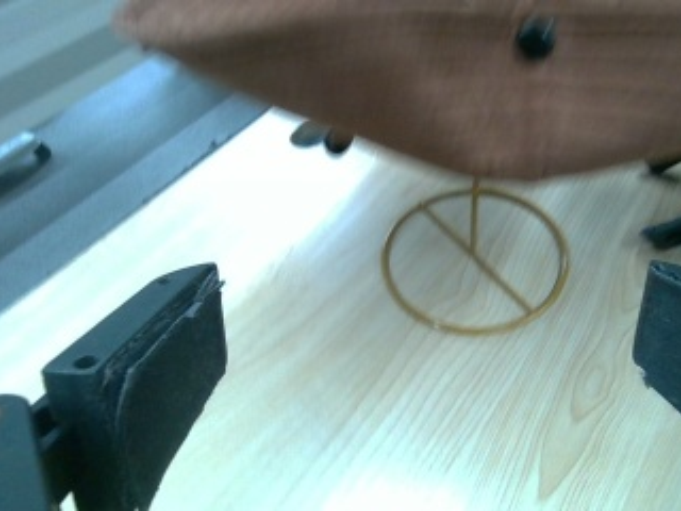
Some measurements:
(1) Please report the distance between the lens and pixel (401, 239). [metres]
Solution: 0.426 m
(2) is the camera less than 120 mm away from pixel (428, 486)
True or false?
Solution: False
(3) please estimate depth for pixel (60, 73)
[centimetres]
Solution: 124.9 cm
